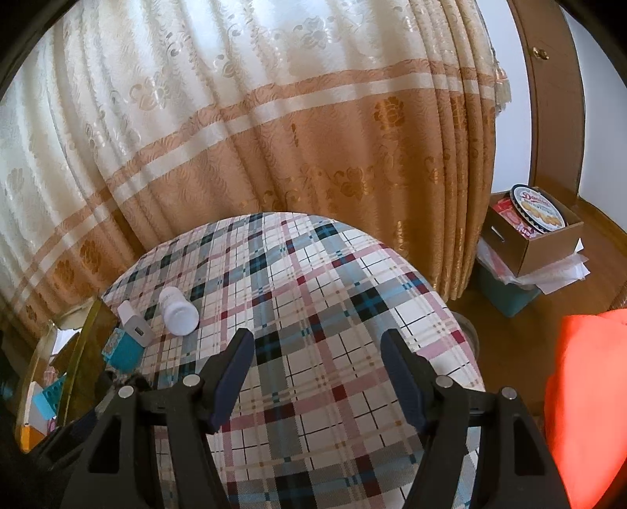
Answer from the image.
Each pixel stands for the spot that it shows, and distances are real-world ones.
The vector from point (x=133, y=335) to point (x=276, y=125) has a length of 37.3 cm.
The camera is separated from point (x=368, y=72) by 37.7 cm.
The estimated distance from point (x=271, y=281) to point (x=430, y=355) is 15.4 cm.
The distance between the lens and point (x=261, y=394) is 14.4 cm.
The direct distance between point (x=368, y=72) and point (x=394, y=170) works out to 25.1 cm.
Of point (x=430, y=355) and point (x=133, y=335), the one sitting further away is point (x=133, y=335).
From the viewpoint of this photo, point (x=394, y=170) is 53.2 cm away.
